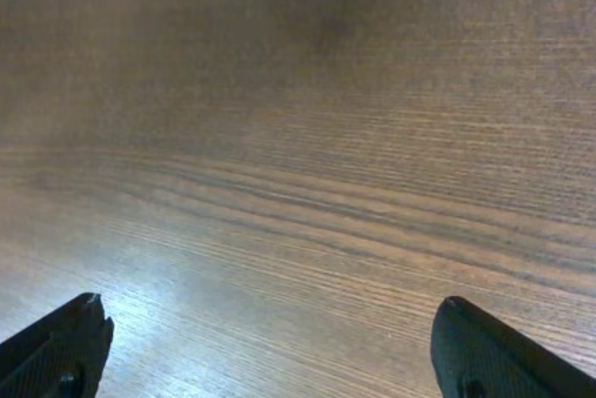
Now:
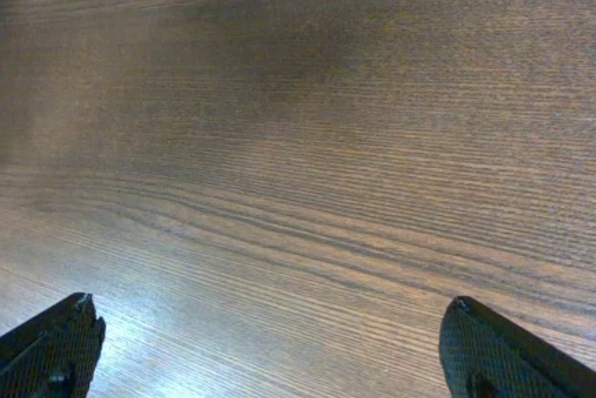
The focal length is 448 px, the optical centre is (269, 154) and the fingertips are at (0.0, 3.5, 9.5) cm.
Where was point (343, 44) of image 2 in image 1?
[340, 5]
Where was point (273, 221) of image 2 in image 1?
[272, 189]
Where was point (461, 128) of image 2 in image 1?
[464, 87]
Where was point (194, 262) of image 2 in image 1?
[194, 234]
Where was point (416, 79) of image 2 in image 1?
[416, 37]
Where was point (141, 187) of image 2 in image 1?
[138, 162]
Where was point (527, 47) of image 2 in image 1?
out of view
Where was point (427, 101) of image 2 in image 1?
[428, 60]
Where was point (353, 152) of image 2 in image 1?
[352, 116]
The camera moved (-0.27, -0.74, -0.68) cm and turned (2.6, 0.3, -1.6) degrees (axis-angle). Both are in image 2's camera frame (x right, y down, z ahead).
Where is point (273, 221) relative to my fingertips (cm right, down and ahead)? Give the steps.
In image 1: (272, 189)
Lens distortion: small
Corrected for the turn = (272, 189) rotated by (-2.6, -0.3, 1.6) degrees = (268, 210)
Parallax in y = 210 - 221 = -11 px
Pixels from centre = 210 - 154 = 56 px
Depth = (focal length * move down - pixels from centre * move ahead) / parallax = (448 * (-0.74) - 56 * (-0.68)) / (-11) = (-331.52 - (-38.08)) / (-11) = -293.44 / (-11) = 26.7 cm
Right of the camera = (x - centre x) * depth / focal length = (273 - 269) * 26.7 / 448 = 0.2 cm
Down from the camera = (y - centre y) * depth / focal length = (221 - 154) * 26.7 / 448 = 4.0 cm
From the fingertips = (right, down, depth) - fingertips = (0.2, 4.0, 26.7) - (0.0, 3.5, 9.5) = (0.2, 0.5, 17.2) cm
Between the fingers? no
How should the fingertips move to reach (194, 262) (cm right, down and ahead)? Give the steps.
In image 1: (194, 234)
Lens distortion: small
Corrected for the turn = (194, 234) rotated by (-2.6, -0.3, 1.6) degrees = (188, 253)
Parallax in y = 253 - 262 = -9 px, too small to triangulate
Estimated depth ≈ 29.9 cm
Right of the camera = (x - centre x) * depth / focal length = (194 - 269) * 29.9 / 448 = -5.0 cm
Down from the camera = (y - centre y) * depth / focal length = (262 - 154) * 29.9 / 448 = 7.2 cm
From the fingertips = (right, down, depth) - fingertips = (-5.0, 7.2, 29.9) - (0.0, 3.5, 9.5) = (-5.0, 3.7, 20.4) cm
Between the fingers? no
